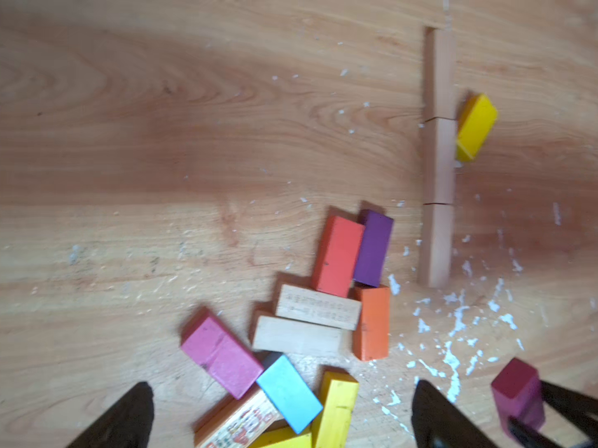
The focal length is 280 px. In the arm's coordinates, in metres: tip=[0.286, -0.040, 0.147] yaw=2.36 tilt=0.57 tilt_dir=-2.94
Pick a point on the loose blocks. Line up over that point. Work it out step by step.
Loose blocks: pixel (297, 337)
Spot straight below the gripper: (228, 305)
Error right in the image ≈ 0.054 m
Error up in the image ≈ -0.026 m
Image right, in the arm's axes = (cos(yaw), sin(yaw)) = (cos(2.36), sin(2.36)) = (-0.710, 0.704)
Image up, in the arm's axes = (-sin(yaw), cos(yaw)) = (-0.704, -0.710)
Move = error right × image right + error up × image up = 0.054 × (-0.710, 0.704) + (-0.026) × (-0.704, -0.710) = (-0.020, 0.056) m
New position = tip + move = (0.286, -0.040) + (-0.020, 0.056) = (0.266, 0.016) m
Distance to move = √((-0.020)² + 0.056²) = 0.059 m
Lined up before the move (within 0.02 m)? 0.059 ≥ 0.02, so no
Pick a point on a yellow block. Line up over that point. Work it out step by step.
Yellow block: pixel (476, 126)
Spot straight below the gripper: (228, 305)
Error right in the image ≈ 0.244 m
Error up in the image ≈ 0.155 m
Image right, in the arm's axes = (cos(yaw), sin(yaw)) = (cos(2.36), sin(2.36)) = (-0.710, 0.704)
Image up, in the arm's axes = (-sin(yaw), cos(yaw)) = (-0.704, -0.710)
Move = error right × image right + error up × image up = 0.244 × (-0.710, 0.704) + 0.155 × (-0.704, -0.710) = (-0.282, 0.062) m
New position = tip + move = (0.286, -0.040) + (-0.282, 0.062) = (0.004, 0.022) m
Distance to move = √((-0.282)² + 0.062²) = 0.289 m
Lined up before the move (within 0.02 m)? 0.289 ≥ 0.02, so no
